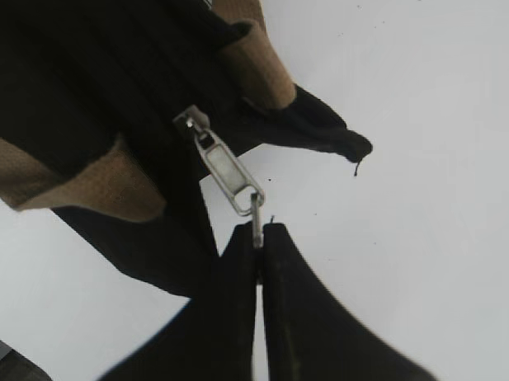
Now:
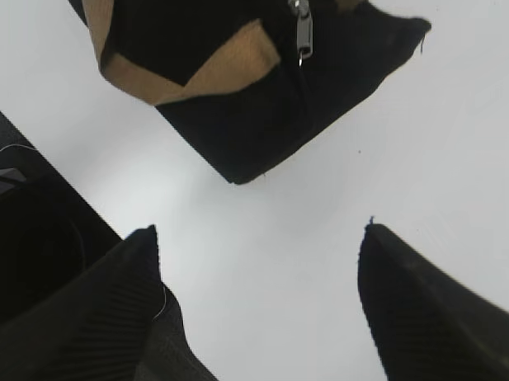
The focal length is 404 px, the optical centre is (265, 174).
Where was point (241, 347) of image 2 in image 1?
out of view
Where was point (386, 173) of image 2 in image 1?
[295, 197]
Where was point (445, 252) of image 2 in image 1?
[354, 274]
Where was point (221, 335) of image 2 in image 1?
out of view
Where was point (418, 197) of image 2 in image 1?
[329, 220]
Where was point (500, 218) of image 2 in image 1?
[408, 233]
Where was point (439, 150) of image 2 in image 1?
[351, 168]
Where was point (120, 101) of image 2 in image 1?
out of view
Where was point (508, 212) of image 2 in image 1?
[416, 227]
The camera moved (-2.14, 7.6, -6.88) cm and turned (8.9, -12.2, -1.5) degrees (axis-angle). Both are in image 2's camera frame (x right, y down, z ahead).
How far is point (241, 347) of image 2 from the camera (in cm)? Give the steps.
Match in image 1: out of view, so can't triangulate
Depth by eye ~ 38.6 cm
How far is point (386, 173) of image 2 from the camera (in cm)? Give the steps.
Match in image 1: (295, 197)
Lens distortion: small
Without the rotation = (295, 197) rotated by (-8.9, 12.2, 1.5) degrees = (385, 266)
Parallax in y = 266 - 173 = 93 px
Pixels from centre = 266 - 174 = 92 px
Depth = (focal length * move down - pixels from centre * move ahead) / parallax = (404 * 7.6 - 92 * (-6.88)) / 93 = (3070.4 - (-632.96)) / 93 = 3703.36 / 93 = 39.8 cm
